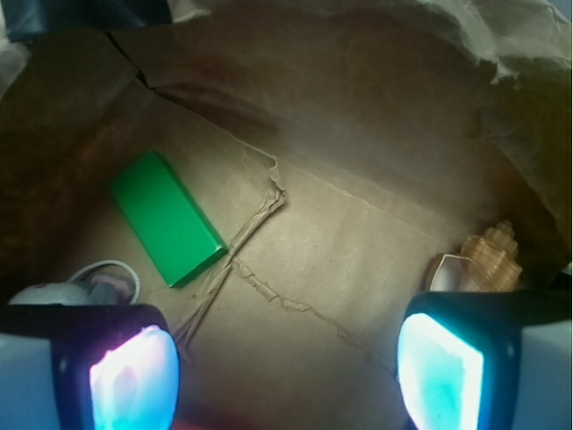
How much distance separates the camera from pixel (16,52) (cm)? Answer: Maybe 5.6 centimetres.
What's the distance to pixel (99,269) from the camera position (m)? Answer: About 0.144 metres.
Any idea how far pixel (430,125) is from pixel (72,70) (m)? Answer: Best guess: 0.151 metres.
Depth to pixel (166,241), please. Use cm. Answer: Its depth is about 13.4 centimetres.
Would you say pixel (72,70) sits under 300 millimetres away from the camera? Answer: yes
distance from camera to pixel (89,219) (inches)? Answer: About 5.9 inches from the camera.
